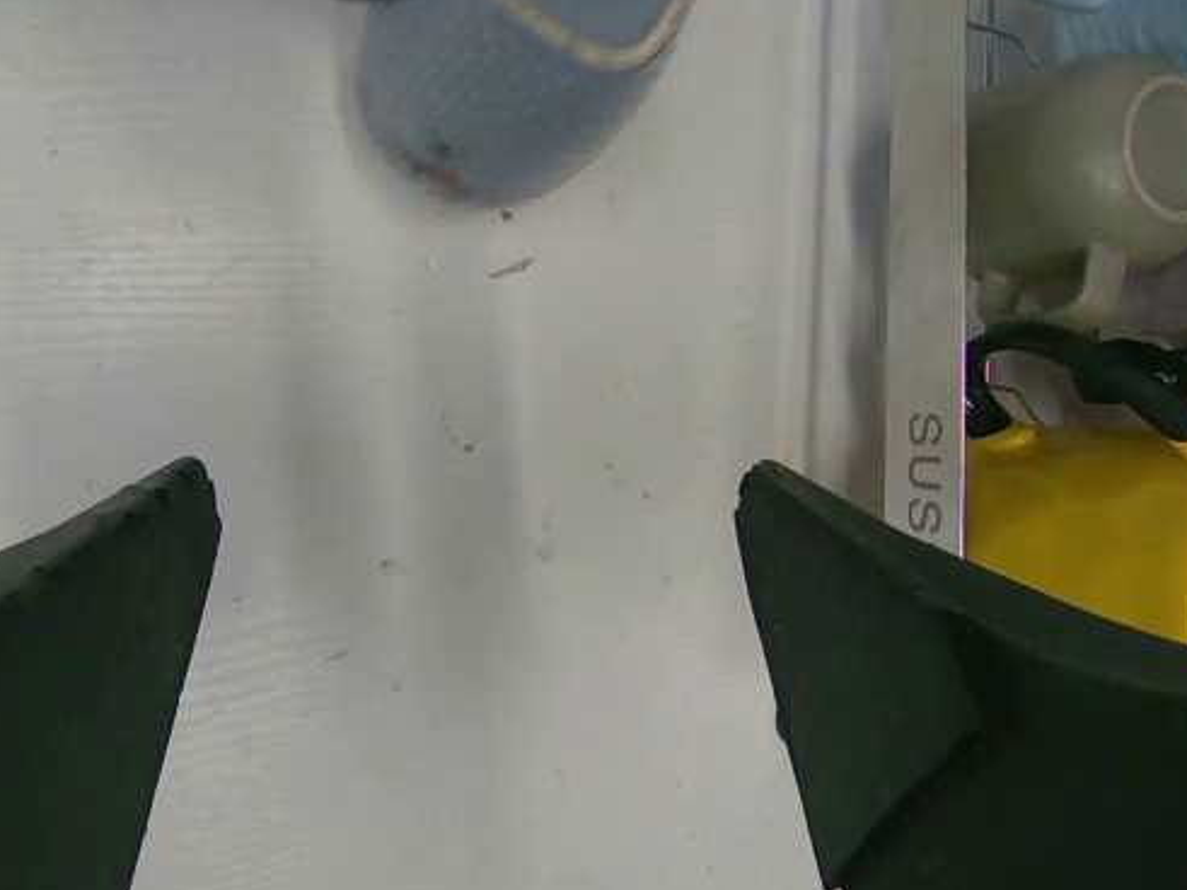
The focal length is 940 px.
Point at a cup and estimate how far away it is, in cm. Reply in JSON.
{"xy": [1098, 155], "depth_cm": 24.4}
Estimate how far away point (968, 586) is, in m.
0.09
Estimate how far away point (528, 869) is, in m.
0.29
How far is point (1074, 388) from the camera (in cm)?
26.4
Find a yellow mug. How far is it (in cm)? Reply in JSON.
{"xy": [1130, 521], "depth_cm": 22.0}
